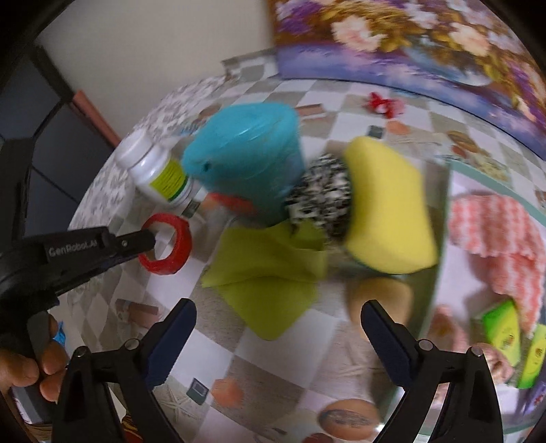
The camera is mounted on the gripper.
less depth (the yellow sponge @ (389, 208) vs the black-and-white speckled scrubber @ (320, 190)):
The yellow sponge.
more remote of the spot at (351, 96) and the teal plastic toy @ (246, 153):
The spot at (351, 96).
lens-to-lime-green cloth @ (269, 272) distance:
0.165 m.
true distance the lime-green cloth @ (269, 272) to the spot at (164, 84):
0.816 m.
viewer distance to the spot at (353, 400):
0.117 m.
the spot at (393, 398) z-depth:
0.104 m.
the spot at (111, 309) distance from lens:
0.212 m.
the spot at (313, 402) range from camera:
0.124 m.
